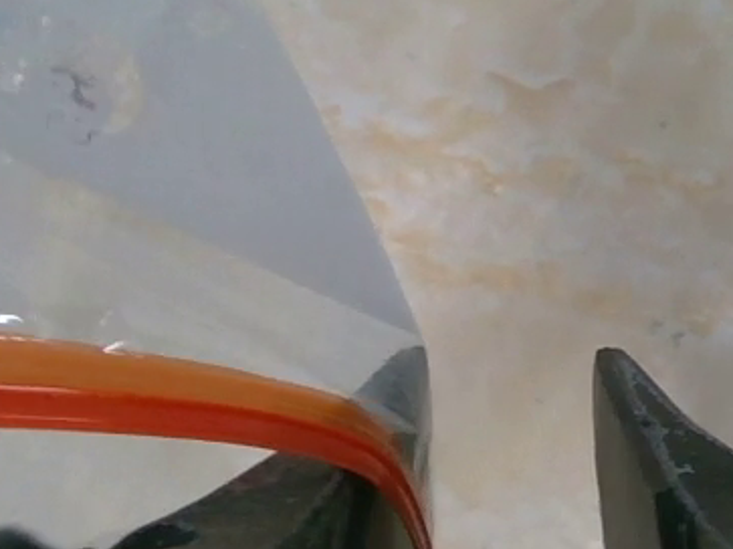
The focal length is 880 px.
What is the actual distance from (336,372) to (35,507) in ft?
0.465

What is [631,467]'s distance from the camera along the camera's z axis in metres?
0.103

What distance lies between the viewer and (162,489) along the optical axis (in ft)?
1.074

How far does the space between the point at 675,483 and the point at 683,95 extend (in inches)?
7.06

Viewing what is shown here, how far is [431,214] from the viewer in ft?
0.909

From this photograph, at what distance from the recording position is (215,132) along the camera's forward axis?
31.5 cm

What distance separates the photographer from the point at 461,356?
270 millimetres

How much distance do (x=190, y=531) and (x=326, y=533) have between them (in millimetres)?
11

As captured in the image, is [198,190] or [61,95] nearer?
[198,190]

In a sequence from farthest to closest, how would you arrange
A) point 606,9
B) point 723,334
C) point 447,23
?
1. point 447,23
2. point 606,9
3. point 723,334

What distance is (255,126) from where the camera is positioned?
30.9cm

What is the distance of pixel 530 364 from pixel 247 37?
6.02 inches

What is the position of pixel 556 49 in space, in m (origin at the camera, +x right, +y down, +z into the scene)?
(0.057, -0.068, 0.258)

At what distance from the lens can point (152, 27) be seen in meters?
0.332

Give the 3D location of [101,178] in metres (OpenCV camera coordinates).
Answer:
(-0.094, -0.035, 0.339)

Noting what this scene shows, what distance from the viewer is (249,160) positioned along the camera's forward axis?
12.13 inches

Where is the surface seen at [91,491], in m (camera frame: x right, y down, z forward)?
(-0.097, 0.079, 0.343)

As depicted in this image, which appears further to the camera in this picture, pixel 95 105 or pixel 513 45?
pixel 95 105

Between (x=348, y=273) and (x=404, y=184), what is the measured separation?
34 mm

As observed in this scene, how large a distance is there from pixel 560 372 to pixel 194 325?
0.130 m

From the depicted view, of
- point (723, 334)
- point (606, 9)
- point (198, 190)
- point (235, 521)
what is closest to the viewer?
point (235, 521)

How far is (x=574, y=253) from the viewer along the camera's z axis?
25.2cm

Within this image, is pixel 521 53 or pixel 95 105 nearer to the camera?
pixel 521 53
